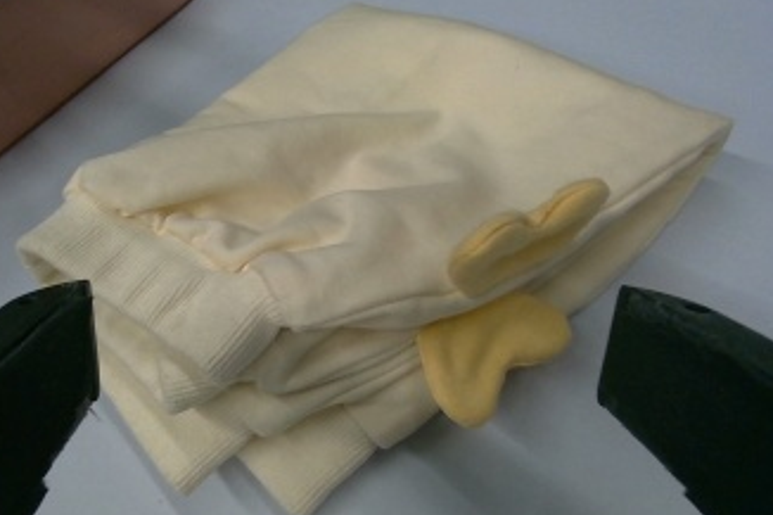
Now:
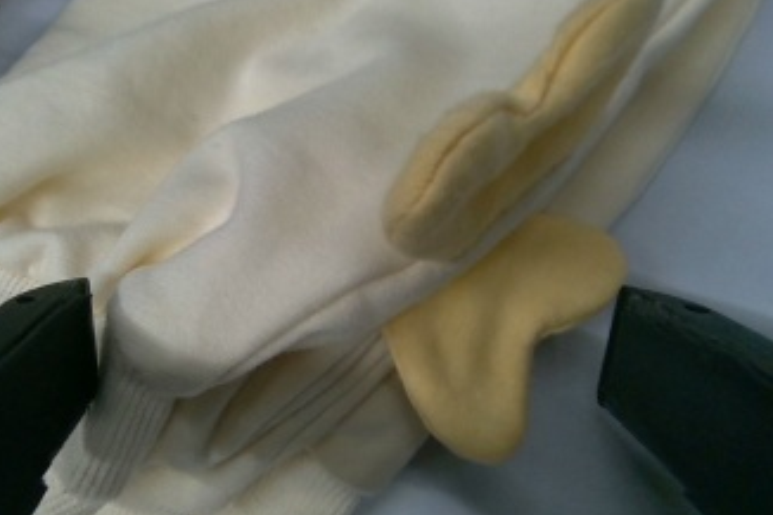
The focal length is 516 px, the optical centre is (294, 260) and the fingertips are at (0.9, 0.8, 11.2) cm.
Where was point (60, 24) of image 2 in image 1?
[224, 101]
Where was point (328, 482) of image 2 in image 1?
[357, 434]
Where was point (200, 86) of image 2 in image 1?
[321, 162]
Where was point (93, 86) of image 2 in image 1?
[258, 145]
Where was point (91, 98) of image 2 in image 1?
[255, 152]
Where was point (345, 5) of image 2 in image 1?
[425, 137]
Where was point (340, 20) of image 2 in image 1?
[420, 145]
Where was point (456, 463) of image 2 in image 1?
[441, 444]
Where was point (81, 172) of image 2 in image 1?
[233, 194]
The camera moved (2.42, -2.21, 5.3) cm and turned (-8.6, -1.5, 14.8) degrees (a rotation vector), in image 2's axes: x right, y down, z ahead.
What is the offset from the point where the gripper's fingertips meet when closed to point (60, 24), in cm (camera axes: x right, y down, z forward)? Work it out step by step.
In image 1: (224, 101)
Lens distortion: small
Without the rotation = (224, 101) rotated by (8.6, 1.5, -14.8) degrees = (183, 37)
Parallax in x = 183 − 60 = 123 px
Pixels from centre = 183 − 294 = -111 px
Depth = (focal length × move right − pixels from centre × move ahead) ÷ parallax = (516 × 2.42 − (-111) × 5.3) ÷ 123 = (1248.72 − (-588.3)) ÷ 123 = 1837.02 ÷ 123 = 14.9 cm
Right of the camera = (x − centre x) × depth ÷ focal length = (60 − 294) × 14.9 ÷ 516 = -6.8 cm
Down from the camera = (y − centre y) × depth ÷ focal length = (24 − 260) × 14.9 ÷ 516 = -6.8 cm
Offset = (right, down, depth) − fingertips = (-6.8, -6.8, 14.9) − (0.9, 0.8, 11.2) = (-7.7, -7.6, 3.7) cm
Is that point where the fingertips would close? no
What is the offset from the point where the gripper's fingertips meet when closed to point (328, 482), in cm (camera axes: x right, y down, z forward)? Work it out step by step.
In image 1: (357, 434)
Lens distortion: small
Without the rotation = (357, 434) rotated by (8.6, 1.5, -14.8) degrees = (400, 330)
Parallax in y = 330 − 482 = -152 px
Pixels from centre = 330 − 260 = 70 px
Depth = (focal length × move down − pixels from centre × move ahead) ÷ parallax = (516 × (-2.21) − 70 × 5.3) ÷ (-152) = (-1140.36 − 371) ÷ (-152) = -1511.36 ÷ (-152) = 9.9 cm
Right of the camera = (x − centre x) × depth ÷ focal length = (328 − 294) × 9.9 ÷ 516 = 0.7 cm
Down from the camera = (y − centre y) × depth ÷ focal length = (482 − 260) × 9.9 ÷ 516 = 4.3 cm
Offset = (right, down, depth) − fingertips = (0.7, 4.3, 9.9) − (0.9, 0.8, 11.2) = (-0.2, 3.5, -1.3) cm
Is that point where the fingertips would close? no
